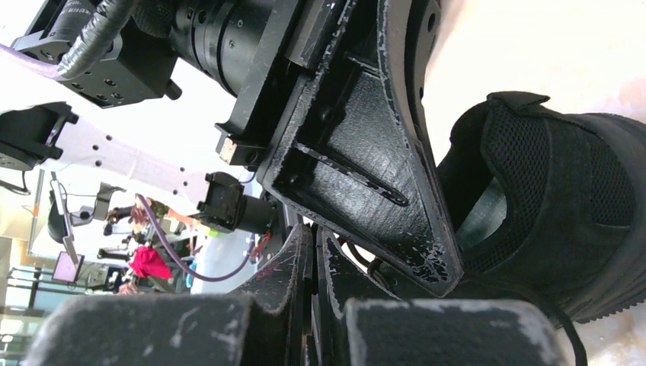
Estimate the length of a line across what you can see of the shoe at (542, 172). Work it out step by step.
Actual size: about 8.6 cm
Endpoints: (542, 95), (542, 297)
Size in pixels = 297 - 95 = 202 px
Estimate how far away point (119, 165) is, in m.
0.418
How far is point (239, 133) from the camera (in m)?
0.128
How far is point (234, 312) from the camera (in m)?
0.032
